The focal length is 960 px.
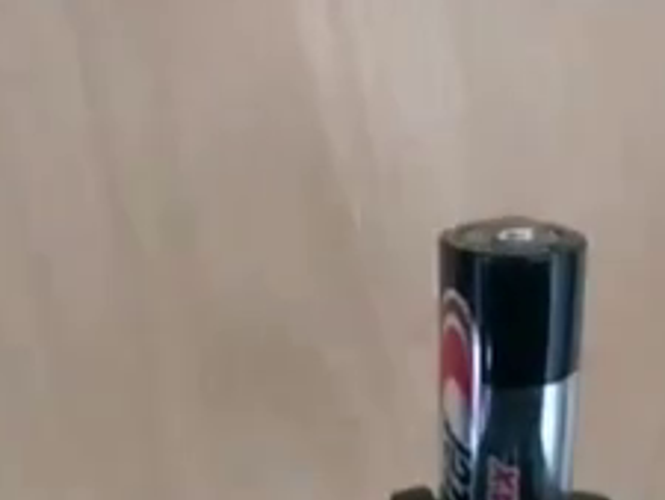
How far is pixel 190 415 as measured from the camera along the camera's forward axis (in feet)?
0.486

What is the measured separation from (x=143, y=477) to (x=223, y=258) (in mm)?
37

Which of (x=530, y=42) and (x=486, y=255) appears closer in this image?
(x=486, y=255)

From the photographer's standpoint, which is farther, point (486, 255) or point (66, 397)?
point (66, 397)

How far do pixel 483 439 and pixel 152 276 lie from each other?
0.237 ft

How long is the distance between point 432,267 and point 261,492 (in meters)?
0.044

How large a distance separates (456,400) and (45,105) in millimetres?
83

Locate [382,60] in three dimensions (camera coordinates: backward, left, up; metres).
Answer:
(-0.143, -0.008, 0.027)

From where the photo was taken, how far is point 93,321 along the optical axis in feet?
0.481

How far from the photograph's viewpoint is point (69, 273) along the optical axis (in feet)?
0.479

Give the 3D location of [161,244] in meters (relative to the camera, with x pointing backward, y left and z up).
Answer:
(-0.145, 0.025, 0.000)

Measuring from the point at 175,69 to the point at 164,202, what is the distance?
0.062 feet

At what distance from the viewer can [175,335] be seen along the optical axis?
0.482 ft

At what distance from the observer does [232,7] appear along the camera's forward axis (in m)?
0.142

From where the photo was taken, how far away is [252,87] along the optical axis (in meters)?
0.143

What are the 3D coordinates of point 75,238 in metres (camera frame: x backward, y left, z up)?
(-0.145, 0.037, 0.001)

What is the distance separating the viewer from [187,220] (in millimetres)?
145

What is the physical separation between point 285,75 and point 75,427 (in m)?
0.062

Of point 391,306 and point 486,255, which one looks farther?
point 391,306

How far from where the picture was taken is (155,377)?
147 millimetres

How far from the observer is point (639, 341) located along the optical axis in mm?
146
